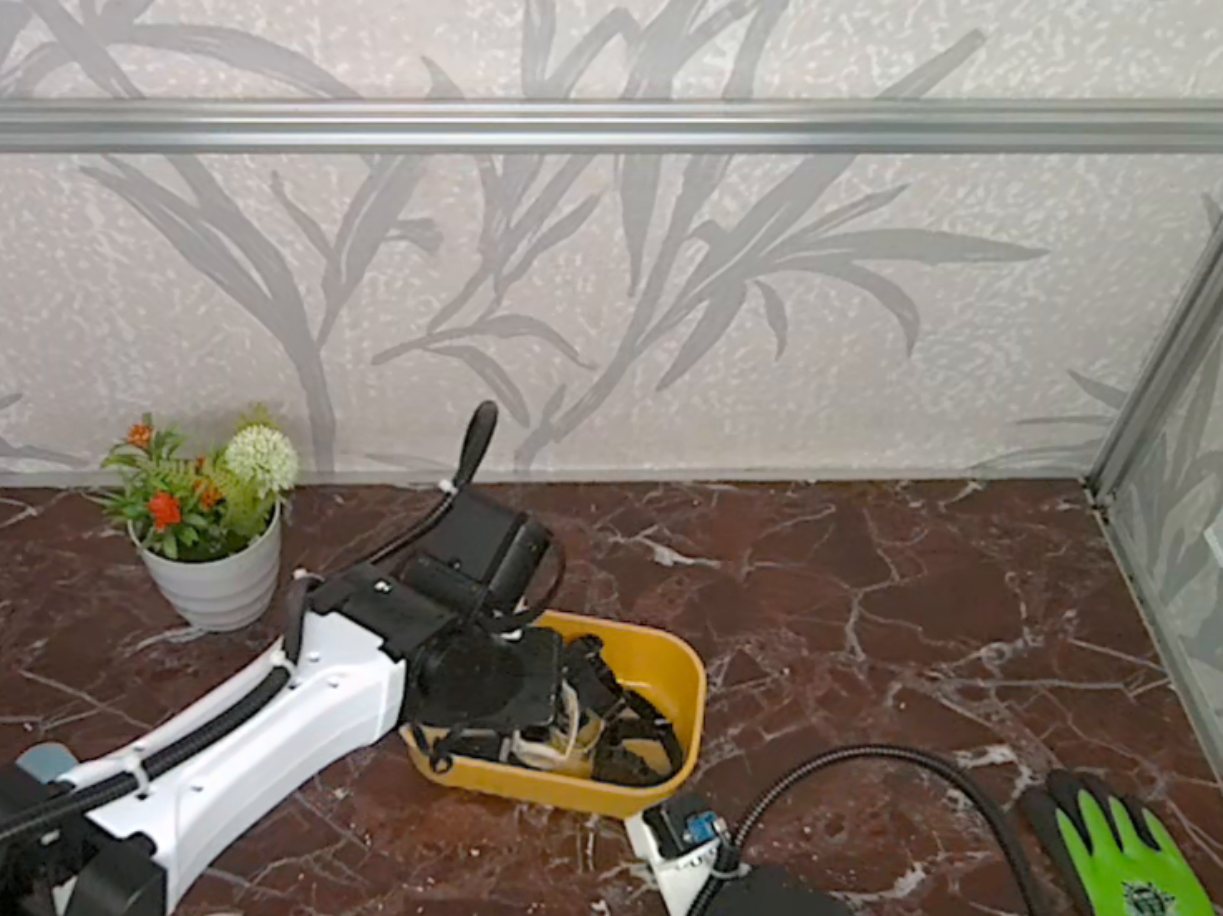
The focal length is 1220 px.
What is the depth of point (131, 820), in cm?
50.5
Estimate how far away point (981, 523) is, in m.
1.203
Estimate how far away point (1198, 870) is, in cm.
95.3
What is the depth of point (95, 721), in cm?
105.6
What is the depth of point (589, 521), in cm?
120.4
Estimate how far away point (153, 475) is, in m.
0.993
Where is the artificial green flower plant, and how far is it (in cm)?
(185, 503), 100.5 cm
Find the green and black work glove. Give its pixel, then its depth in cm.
(1147, 900), 92.3 cm
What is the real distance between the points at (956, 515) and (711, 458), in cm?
24.7
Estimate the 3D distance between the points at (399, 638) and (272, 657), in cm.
6.8
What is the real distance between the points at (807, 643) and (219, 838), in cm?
70.3
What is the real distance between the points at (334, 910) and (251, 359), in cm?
52.6
